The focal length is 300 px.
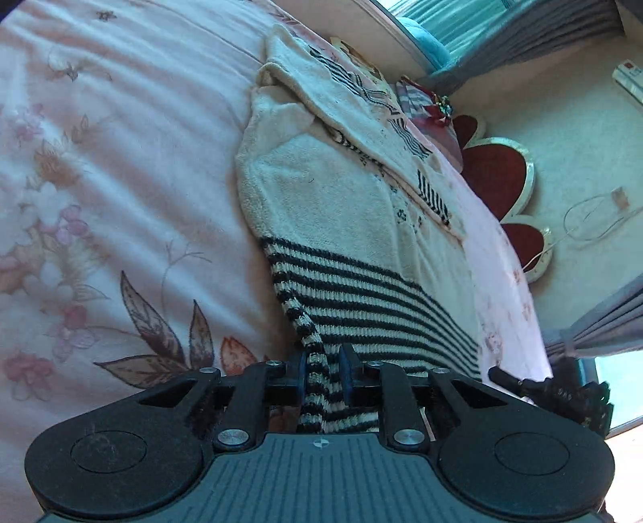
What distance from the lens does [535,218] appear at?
142.5 cm

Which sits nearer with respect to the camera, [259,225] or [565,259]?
[259,225]

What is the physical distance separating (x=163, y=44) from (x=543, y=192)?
6.554 ft

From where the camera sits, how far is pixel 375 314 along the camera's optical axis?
0.21 m

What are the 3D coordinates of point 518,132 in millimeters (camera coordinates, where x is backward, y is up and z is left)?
(-1638, 1058, -1416)

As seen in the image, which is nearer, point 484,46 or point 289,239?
point 289,239

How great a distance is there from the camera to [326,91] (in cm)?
32.7

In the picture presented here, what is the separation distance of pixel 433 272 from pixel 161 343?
0.29 m

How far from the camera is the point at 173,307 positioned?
120mm

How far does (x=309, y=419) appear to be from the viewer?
0.406ft

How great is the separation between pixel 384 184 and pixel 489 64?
87.86 inches

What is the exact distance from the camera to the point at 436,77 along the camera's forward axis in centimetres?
173.0

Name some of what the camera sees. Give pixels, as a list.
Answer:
- thin white cable (591, 221)

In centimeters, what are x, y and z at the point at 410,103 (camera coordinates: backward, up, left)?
(-152.8, 104.9, -53.0)

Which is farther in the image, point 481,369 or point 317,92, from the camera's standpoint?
point 481,369

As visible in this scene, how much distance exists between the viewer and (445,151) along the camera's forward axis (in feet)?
4.92

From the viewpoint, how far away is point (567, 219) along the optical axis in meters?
1.28

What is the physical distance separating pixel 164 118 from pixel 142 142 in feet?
0.09
